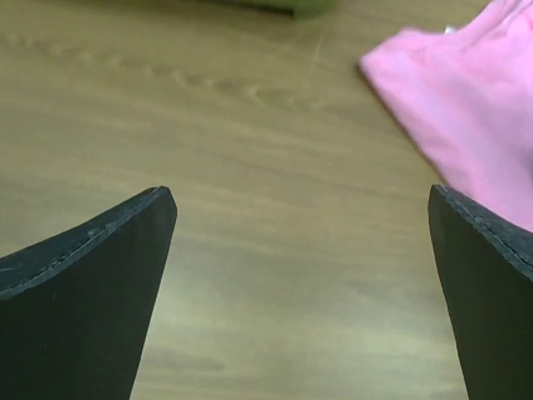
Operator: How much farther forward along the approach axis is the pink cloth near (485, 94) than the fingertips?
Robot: I'd say 10.2 in.
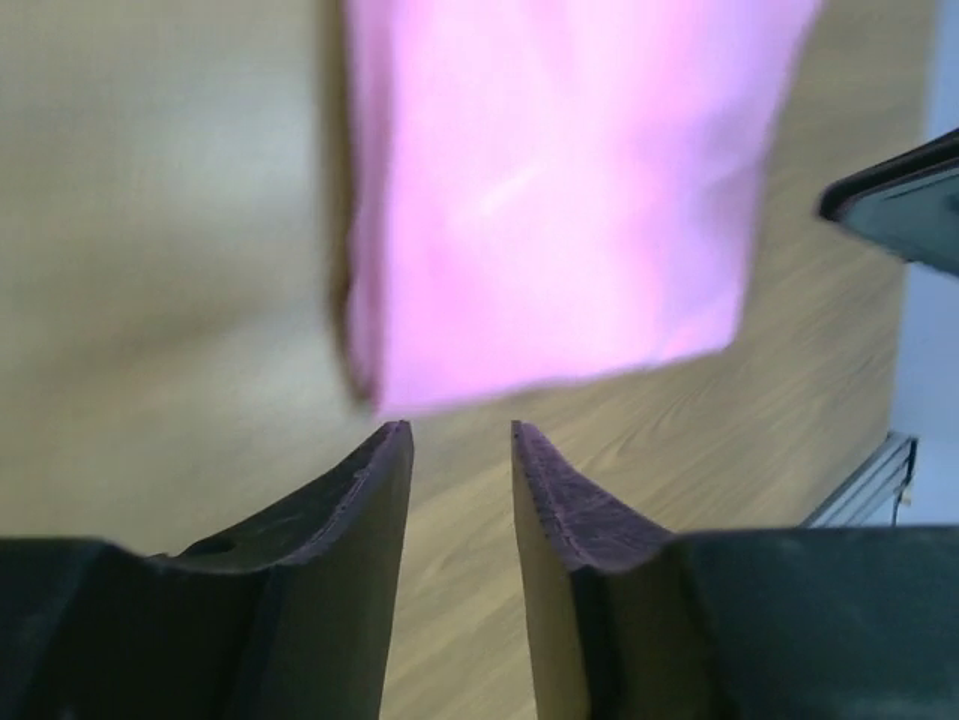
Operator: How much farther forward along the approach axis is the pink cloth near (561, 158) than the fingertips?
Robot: I'd say 5.9 in.
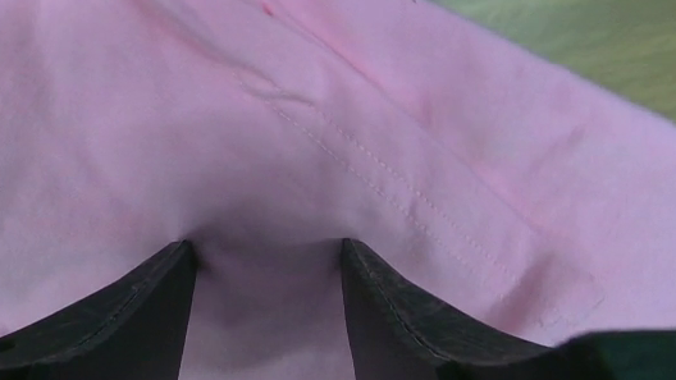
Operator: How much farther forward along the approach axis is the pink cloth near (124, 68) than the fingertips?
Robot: I'd say 1.2 in.
